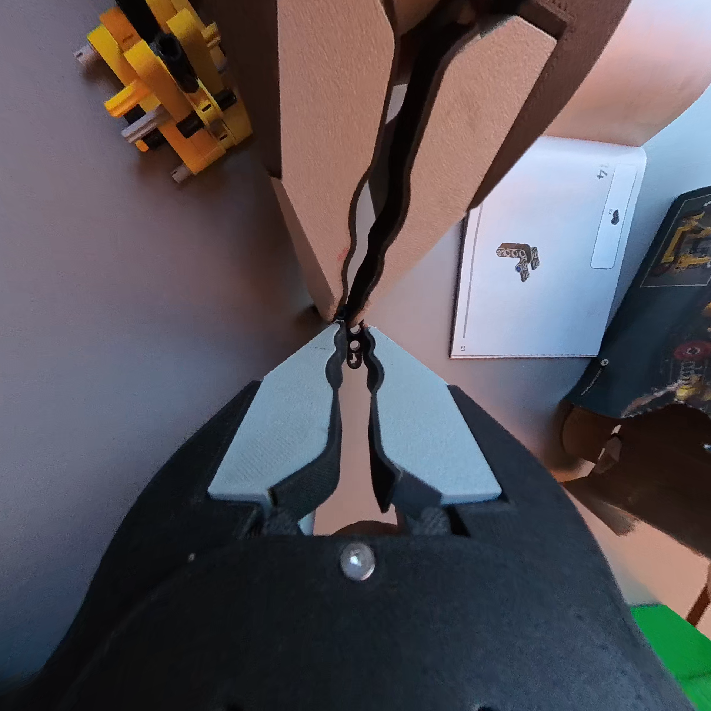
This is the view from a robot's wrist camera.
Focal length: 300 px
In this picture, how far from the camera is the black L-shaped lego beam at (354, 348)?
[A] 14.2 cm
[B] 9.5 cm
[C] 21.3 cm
[A] 14.2 cm
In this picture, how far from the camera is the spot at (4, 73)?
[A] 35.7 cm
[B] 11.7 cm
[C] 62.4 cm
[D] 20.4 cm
[B] 11.7 cm
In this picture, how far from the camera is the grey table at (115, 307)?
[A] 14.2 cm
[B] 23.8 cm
[A] 14.2 cm
